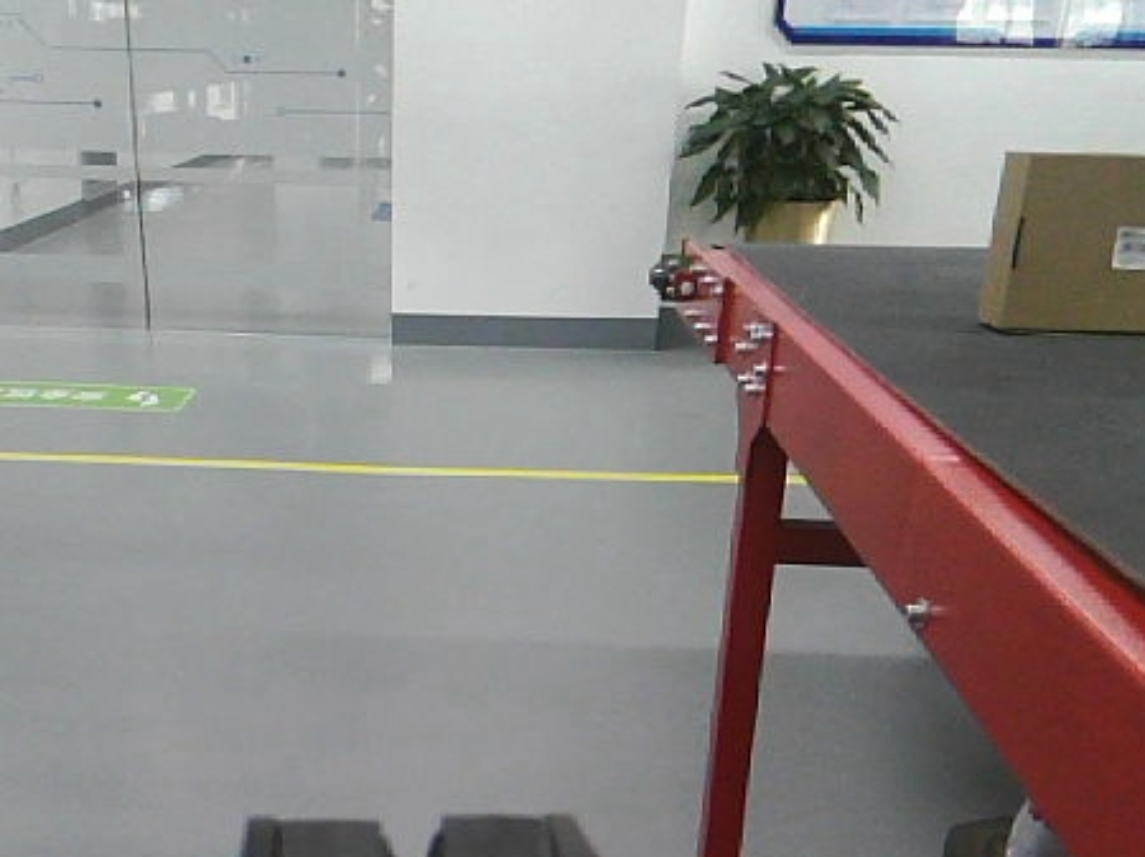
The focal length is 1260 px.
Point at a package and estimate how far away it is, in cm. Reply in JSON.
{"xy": [1095, 242], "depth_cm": 117.9}
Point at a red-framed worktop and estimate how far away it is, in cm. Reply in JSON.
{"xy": [917, 334], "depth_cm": 119.1}
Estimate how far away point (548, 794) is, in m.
1.787
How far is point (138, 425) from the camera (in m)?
3.444
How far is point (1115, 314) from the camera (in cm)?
119.7
